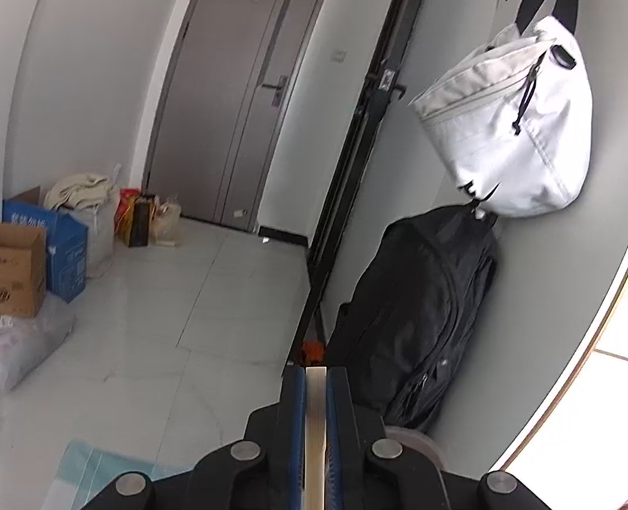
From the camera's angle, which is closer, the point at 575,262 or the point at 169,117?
the point at 575,262

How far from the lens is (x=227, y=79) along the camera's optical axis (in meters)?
2.182

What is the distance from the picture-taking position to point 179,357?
1.126 metres

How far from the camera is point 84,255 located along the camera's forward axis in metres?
1.219

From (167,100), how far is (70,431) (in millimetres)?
2134

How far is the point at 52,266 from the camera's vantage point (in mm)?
999

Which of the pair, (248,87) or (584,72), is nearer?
(584,72)

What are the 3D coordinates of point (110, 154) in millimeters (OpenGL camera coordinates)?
(-1158, 602, -1834)

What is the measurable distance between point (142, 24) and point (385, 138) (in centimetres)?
150.5

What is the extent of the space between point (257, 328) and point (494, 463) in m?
1.152

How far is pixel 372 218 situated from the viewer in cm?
124.5

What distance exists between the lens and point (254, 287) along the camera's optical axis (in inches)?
69.71

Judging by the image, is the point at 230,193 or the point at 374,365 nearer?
the point at 374,365

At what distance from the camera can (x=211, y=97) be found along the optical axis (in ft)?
7.270

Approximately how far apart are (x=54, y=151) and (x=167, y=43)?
1221 millimetres

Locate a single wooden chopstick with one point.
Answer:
(315, 508)

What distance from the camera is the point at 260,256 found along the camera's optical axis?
7.154 feet

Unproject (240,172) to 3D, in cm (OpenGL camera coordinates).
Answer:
(-49.2, 56.3, -241.3)
